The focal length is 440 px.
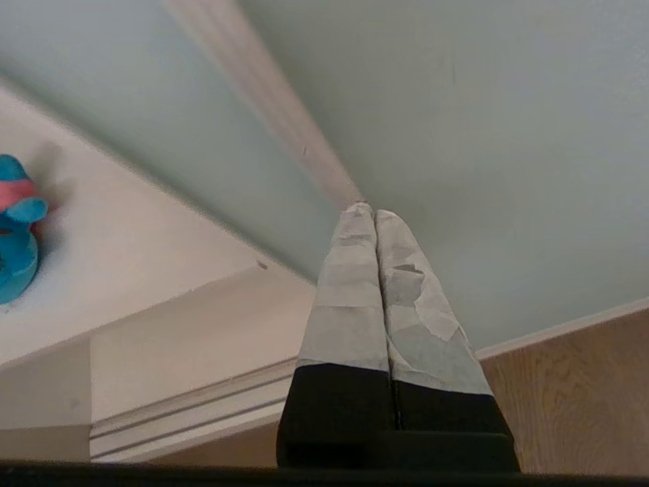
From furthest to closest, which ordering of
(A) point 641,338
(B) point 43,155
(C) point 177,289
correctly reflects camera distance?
(A) point 641,338 → (B) point 43,155 → (C) point 177,289

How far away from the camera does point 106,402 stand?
0.994 meters

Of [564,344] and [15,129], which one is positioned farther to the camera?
[564,344]

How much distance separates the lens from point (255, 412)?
2.901ft

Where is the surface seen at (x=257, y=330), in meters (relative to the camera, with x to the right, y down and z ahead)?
(-0.145, 0.188, 0.937)

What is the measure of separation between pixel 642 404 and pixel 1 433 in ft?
3.867

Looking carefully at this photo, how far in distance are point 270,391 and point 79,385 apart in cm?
46.4

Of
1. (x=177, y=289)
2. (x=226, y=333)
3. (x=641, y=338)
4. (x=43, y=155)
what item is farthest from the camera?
(x=226, y=333)

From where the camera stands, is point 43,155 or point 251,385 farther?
point 251,385

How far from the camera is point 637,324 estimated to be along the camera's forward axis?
78.4 centimetres

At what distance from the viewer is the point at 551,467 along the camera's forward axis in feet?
2.357

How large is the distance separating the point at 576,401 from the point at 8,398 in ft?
3.531

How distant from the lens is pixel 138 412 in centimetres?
96.6

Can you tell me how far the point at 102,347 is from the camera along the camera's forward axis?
104.4 cm

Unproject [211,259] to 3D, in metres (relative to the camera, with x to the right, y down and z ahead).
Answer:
(-0.124, 0.017, 0.470)

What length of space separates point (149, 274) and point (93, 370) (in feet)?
2.312

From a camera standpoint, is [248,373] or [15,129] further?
[248,373]

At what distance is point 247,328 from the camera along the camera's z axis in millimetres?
947

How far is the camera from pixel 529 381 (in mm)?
809

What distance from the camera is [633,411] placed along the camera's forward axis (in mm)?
744

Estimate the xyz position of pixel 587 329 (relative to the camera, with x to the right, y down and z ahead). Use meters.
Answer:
(0.500, 0.164, 0.807)

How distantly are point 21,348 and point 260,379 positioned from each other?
1.568 feet

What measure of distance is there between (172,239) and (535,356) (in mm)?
702
